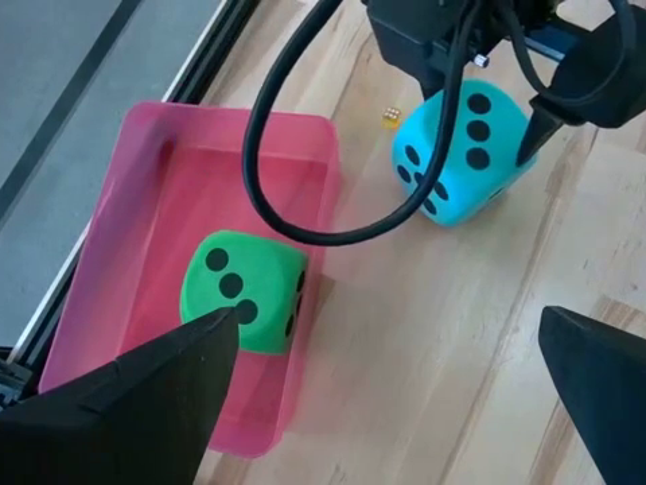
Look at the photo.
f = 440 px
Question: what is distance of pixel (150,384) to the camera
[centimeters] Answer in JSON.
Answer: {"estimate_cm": 7.1}

